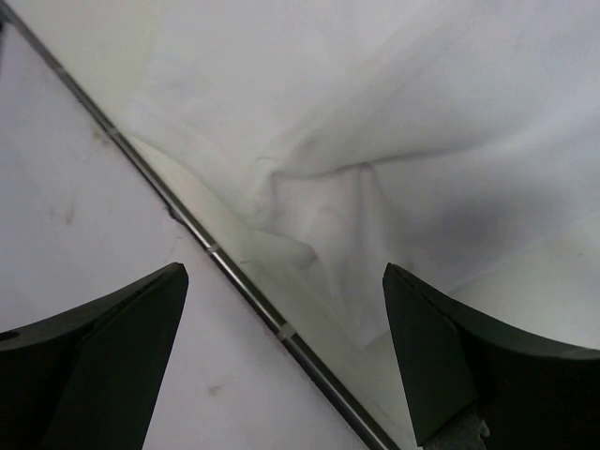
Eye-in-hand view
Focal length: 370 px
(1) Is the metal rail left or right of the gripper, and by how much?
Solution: right 4.0 centimeters
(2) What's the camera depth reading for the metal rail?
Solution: ~20.5 centimeters
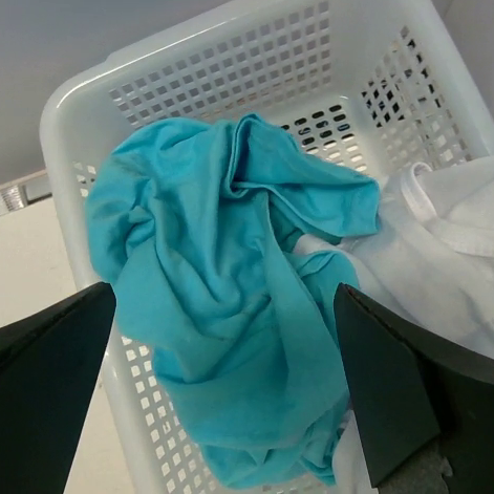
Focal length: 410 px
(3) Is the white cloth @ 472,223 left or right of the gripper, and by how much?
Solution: right 13.9 centimeters
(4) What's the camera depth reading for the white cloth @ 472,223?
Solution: ~23.5 centimeters
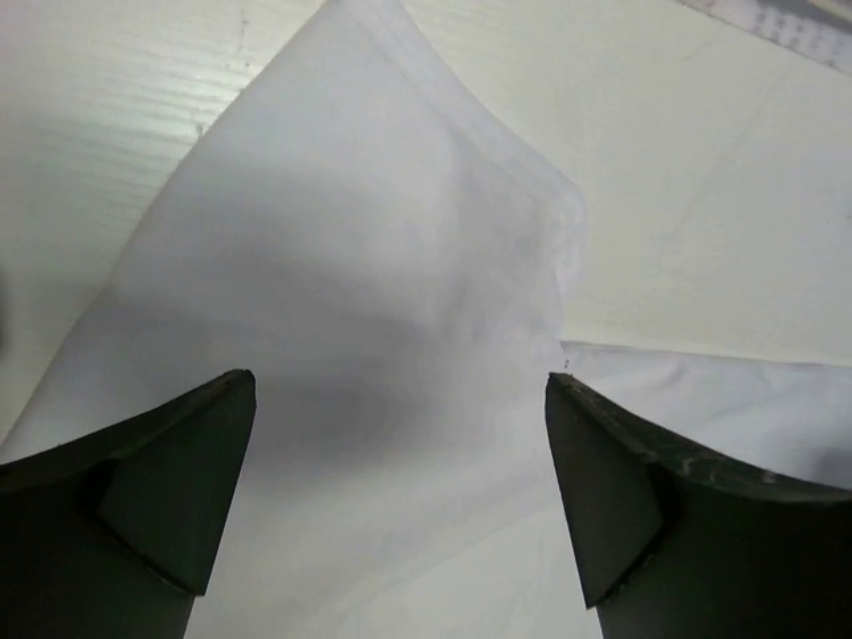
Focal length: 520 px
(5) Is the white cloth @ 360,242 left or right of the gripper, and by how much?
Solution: left 1.8 centimeters
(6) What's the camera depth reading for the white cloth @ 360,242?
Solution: ~21.5 centimeters
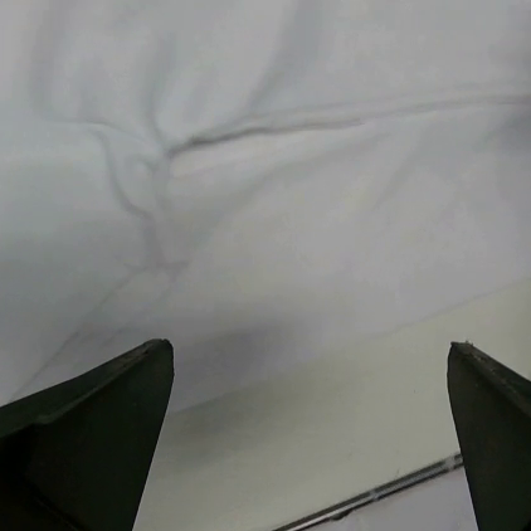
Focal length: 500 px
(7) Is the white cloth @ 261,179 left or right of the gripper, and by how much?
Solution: left 2.7 centimeters
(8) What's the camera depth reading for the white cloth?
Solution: ~24.6 centimeters
